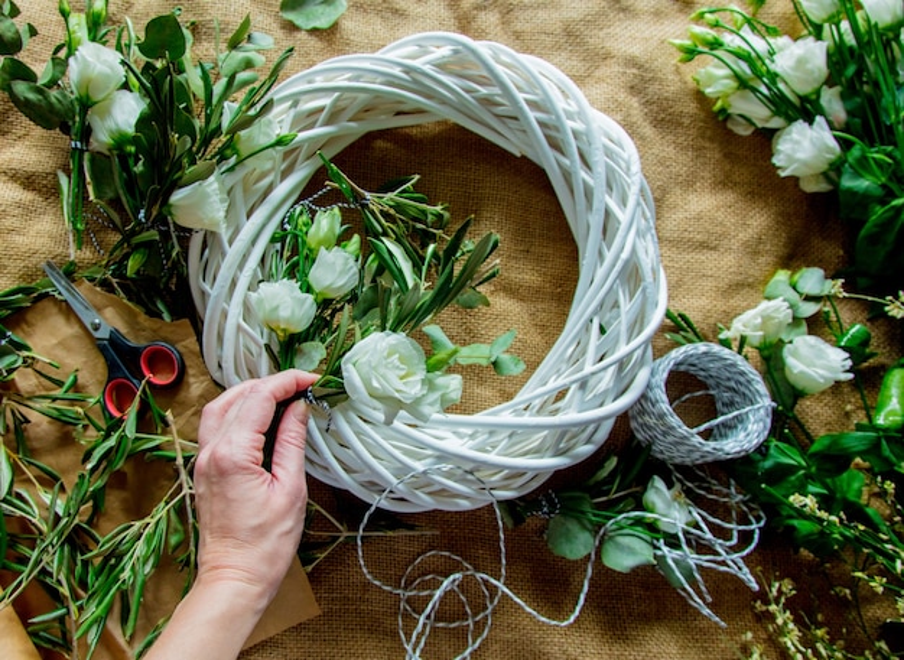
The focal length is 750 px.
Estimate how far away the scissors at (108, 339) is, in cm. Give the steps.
Edge pixels: (48, 261), (117, 419)
Real size across the line of sight ~ 16.9 cm
Apparent size = sqrt((117 - 48)**2 + (419 - 261)**2) = 172 px
Distance = focal length * real size / apparent size = 750 * 16.9 / 172 = 73.7 cm
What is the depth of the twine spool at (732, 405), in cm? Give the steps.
Edge pixels: (628, 412), (772, 412)
Real size across the line of sight ~ 15.4 cm
Apparent size = 772 - 628 = 144 px
Distance = focal length * real size / apparent size = 750 * 15.4 / 144 = 80.2 cm
